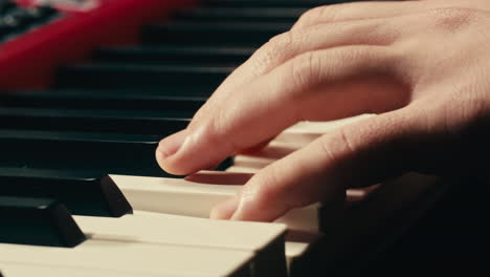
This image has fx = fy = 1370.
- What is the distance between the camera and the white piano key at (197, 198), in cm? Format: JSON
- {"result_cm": 33.2}
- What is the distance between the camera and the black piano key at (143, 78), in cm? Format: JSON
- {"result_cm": 43.8}
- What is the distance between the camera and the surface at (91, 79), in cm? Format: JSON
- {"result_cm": 44.2}
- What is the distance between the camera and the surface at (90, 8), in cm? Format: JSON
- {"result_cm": 46.3}
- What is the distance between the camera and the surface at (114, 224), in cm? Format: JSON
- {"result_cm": 31.9}
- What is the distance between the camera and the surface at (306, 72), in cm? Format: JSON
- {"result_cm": 35.2}
